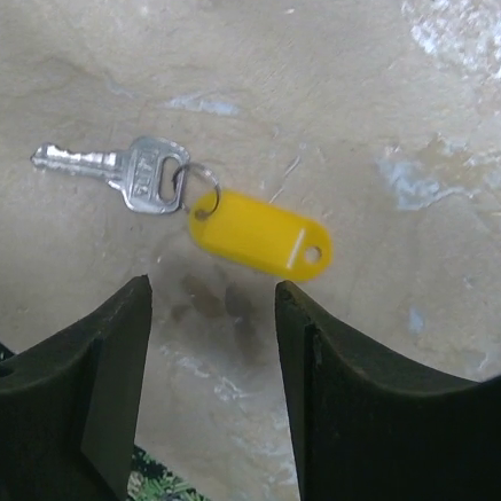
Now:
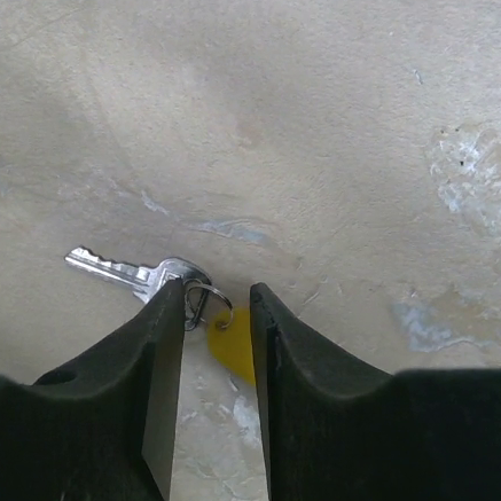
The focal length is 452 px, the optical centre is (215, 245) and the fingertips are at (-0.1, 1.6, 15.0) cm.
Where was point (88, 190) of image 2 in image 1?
[46, 81]
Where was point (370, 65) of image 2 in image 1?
out of view
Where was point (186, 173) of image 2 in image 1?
[146, 48]
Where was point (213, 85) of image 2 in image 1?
out of view
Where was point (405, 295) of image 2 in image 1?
[388, 151]
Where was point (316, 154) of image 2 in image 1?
[280, 8]
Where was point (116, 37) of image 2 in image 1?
out of view
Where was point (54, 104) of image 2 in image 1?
out of view
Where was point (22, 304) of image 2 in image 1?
out of view
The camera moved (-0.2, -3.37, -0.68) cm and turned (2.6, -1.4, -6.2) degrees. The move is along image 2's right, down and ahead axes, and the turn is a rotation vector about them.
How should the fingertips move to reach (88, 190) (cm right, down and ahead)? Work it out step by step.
Match in image 1: (46, 81)
Lens distortion: small
Without the rotation = (46, 81) rotated by (-2.6, 1.4, 6.2) degrees = (78, 89)
Shift in y = 89 − 190 = -101 px
Pixels from centre = 89 − 245 = -156 px
Depth = (focal length × move down − pixels from centre × move ahead) / shift = (452 × (-3.37) − (-156) × (-0.68)) / (-101) = (-1523.24 − 106.08) / (-101) = -1629.32 / (-101) = 16.1 cm
Right of the camera = (x − centre x) × depth / focal length = (88 − 215) × 16.1 / 452 = -4.5 cm
Down from the camera = (y − centre y) × depth / focal length = (190 − 245) × 16.1 / 452 = -2.0 cm
From the fingertips = (right, down, depth) − fingertips = (-4.5, -2.0, 16.1) − (-0.1, 1.6, 15.0) = (-4.4, -3.6, 1.1) cm
Would closing now pinch that exact spot? no
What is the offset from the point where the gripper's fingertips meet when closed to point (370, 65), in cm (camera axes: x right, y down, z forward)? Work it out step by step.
Match in image 1: out of view, so can't triangulate
Depth by eye ≈ 13.7 cm
Right of the camera = (x − centre x) × depth / focal length = (370 − 215) × 13.7 / 452 = 4.7 cm
Down from the camera = (y − centre y) × depth / focal length = (65 − 245) × 13.7 / 452 = -5.5 cm
From the fingertips = (right, down, depth) − fingertips = (4.7, -5.5, 13.7) − (-0.1, 1.6, 15.0) = (4.8, -7.1, -1.3) cm
Would closing now pinch that exact spot? no
